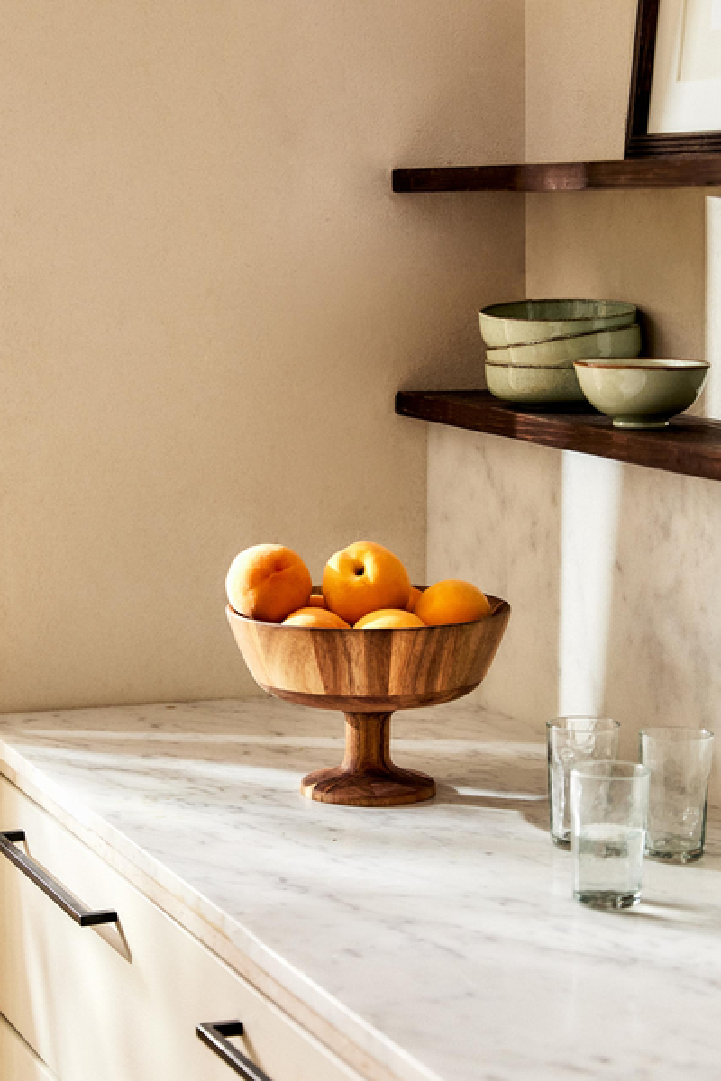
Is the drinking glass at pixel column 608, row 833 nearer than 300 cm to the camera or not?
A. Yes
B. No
A.
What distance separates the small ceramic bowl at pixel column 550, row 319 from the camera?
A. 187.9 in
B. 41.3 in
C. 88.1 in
C.
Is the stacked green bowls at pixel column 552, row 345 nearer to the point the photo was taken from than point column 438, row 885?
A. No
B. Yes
A.
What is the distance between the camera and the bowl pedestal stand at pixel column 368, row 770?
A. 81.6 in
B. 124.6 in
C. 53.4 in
A.
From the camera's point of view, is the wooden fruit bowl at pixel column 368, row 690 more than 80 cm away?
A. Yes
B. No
A.
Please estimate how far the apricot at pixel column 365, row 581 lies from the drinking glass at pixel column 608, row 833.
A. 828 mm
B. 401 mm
B.
